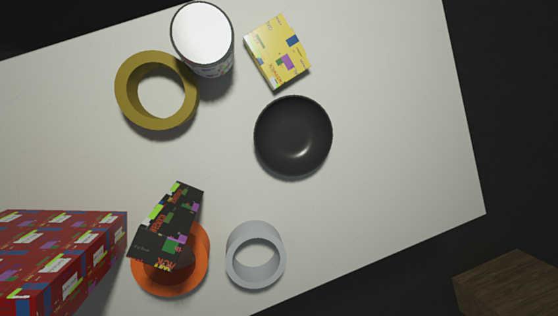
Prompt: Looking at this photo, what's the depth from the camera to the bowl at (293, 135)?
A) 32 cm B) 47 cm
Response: B

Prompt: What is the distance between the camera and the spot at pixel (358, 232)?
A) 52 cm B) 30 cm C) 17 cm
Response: A

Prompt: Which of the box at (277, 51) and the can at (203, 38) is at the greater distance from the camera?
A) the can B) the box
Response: B

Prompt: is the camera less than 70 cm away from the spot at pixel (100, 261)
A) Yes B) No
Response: A

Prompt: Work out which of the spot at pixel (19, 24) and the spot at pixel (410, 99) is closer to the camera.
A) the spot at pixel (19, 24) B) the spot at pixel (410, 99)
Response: B

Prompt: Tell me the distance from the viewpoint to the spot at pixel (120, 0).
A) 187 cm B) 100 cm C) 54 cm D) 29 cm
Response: B

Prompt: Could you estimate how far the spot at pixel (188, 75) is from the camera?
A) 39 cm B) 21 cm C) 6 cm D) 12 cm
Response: A

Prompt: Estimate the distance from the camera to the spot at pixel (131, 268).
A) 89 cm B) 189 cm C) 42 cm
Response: C

